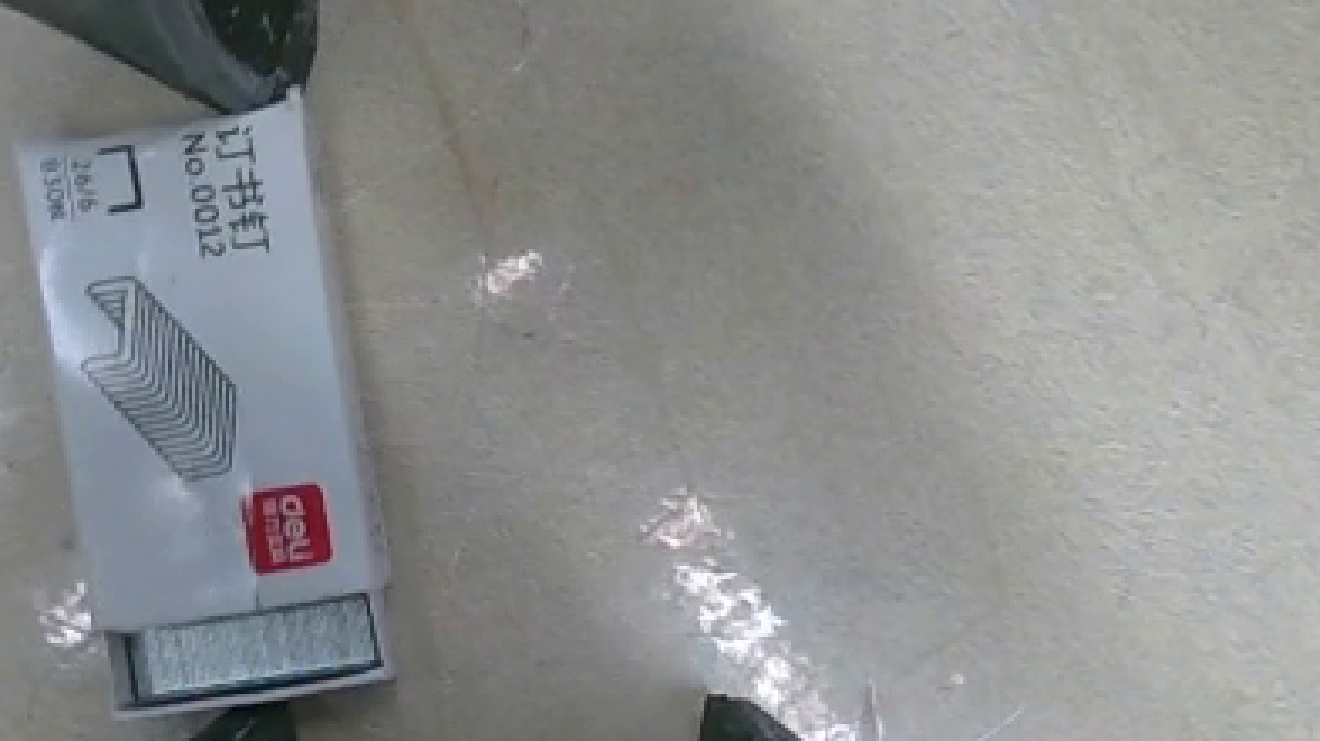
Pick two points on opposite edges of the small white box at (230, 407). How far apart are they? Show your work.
Actual size ≈ 3.4 cm
Endpoints: (63, 438), (352, 385)
Size in pixels = √((352 - 63)² + (438 - 385)²) = 294 px
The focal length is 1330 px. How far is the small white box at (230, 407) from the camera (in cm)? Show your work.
Depth = focal length · actual size / size in pixels = 1330 · 3.4 / 294 = 15.4 cm
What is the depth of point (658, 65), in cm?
15.6
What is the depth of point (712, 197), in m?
0.156
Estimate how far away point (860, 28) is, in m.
0.157
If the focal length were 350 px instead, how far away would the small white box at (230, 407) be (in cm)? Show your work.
Depth = focal length · actual size / size in pixels = 350 · 3.4 / 294 = 4.0 cm
